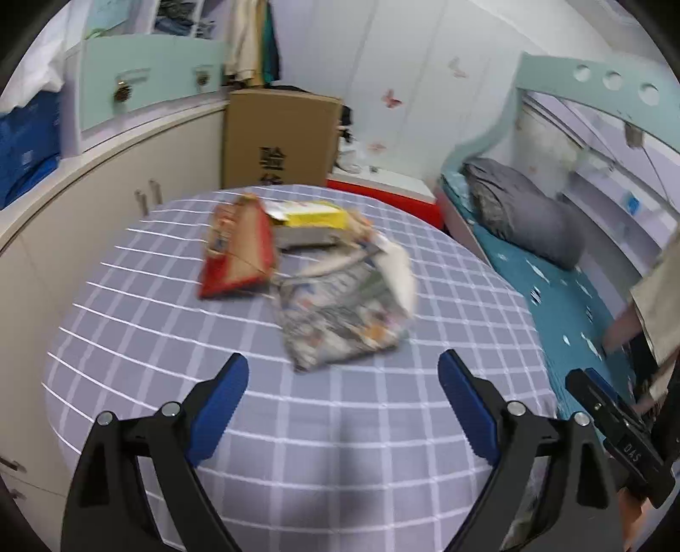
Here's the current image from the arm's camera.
Of the two, the spot at x=498, y=418 and the red snack bag, which is closest to the camera? Answer missing if you can't see it. -> The spot at x=498, y=418.
Estimate how far the spot at x=293, y=315 lies from the crumpled grey printed bag at x=340, y=318 in the physical scene. Give it in mm. Answer missing if you can't see it. -> Around 41 mm.
